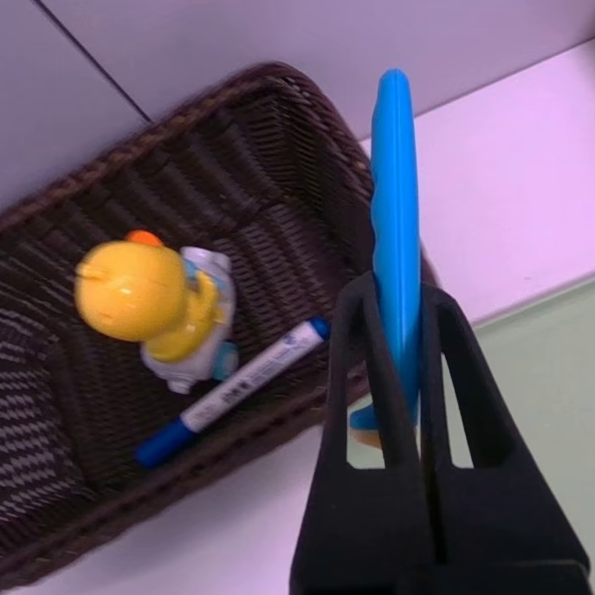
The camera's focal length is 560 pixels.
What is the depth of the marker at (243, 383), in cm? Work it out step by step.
Physical span ~ 15.1 cm
Opposite edges: (139, 462), (326, 321)
Span in pixels = sqrt((326 - 139)**2 + (462 - 321)**2) = 234 px
Distance = focal length * physical span / span in pixels = 560 * 15.1 / 234 = 36.1 cm
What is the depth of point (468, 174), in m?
0.396
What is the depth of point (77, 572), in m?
0.377
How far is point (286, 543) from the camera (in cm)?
35.1
